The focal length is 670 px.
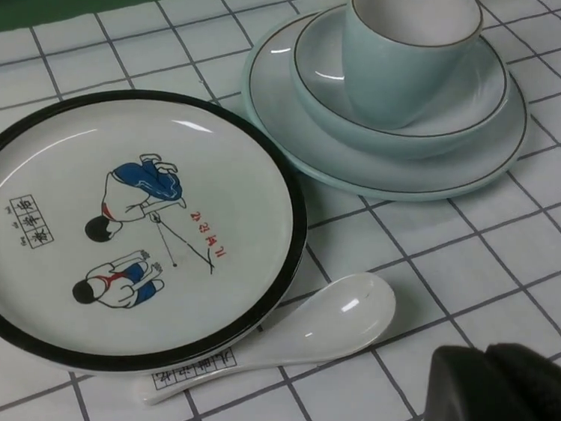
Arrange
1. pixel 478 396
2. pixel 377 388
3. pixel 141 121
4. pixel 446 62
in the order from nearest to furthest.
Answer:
pixel 478 396 → pixel 377 388 → pixel 446 62 → pixel 141 121

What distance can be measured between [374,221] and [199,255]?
107 mm

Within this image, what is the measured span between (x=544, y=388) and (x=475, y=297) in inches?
11.03

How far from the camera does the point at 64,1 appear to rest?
0.50 meters

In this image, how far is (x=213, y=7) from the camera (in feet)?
1.70

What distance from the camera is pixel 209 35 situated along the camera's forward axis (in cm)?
49.6

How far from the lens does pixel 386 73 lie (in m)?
0.39

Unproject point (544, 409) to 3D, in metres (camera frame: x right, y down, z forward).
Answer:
(0.038, 0.029, 0.101)

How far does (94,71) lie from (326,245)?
205 mm

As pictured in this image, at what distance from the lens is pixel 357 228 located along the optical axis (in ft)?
1.30

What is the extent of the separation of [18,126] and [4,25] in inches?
5.15

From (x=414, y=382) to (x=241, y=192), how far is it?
0.458 ft

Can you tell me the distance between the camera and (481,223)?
0.41m

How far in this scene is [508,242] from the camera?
0.40 meters

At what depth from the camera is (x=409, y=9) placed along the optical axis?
418 mm

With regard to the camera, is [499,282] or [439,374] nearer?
[439,374]

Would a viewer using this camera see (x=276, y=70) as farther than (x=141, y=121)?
Yes

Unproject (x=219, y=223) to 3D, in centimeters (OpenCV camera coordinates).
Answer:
(-3.5, 0.7, 38.0)

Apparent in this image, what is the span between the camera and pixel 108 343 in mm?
323

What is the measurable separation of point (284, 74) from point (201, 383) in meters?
0.22

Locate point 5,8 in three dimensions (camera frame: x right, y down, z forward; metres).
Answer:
(-0.203, -0.150, 0.491)

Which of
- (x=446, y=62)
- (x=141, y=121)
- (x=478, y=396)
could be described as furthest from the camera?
(x=141, y=121)

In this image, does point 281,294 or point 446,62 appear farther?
point 446,62
